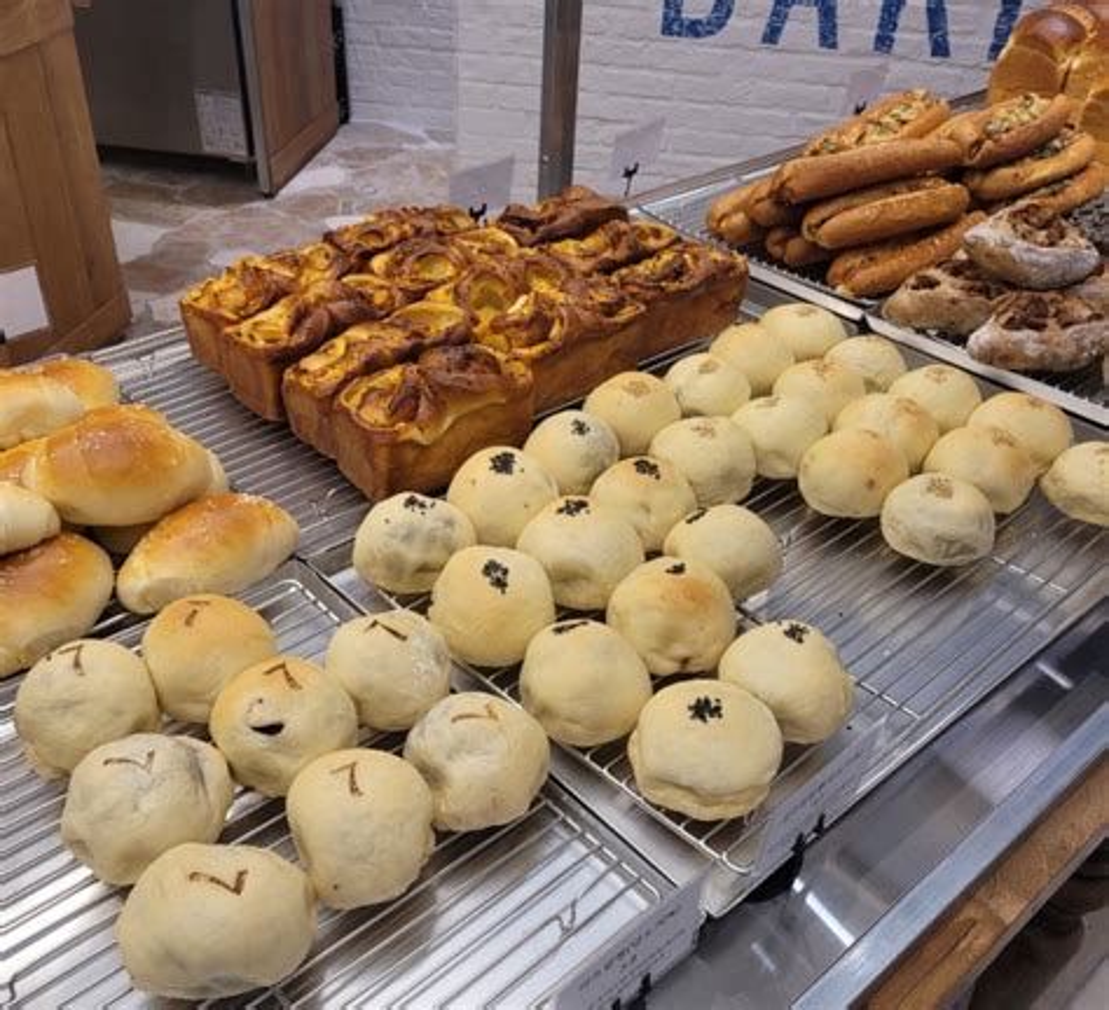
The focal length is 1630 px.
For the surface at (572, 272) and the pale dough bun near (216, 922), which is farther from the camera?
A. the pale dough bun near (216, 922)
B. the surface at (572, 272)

B. the surface at (572, 272)

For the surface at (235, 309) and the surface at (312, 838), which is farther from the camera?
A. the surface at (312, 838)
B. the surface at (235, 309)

B. the surface at (235, 309)

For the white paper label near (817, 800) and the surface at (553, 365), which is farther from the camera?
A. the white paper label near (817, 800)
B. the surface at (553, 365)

B. the surface at (553, 365)

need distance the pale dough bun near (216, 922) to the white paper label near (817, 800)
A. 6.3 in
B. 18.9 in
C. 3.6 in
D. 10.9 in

D. 10.9 in

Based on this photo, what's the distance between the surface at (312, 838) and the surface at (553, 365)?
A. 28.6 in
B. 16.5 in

B. 16.5 in

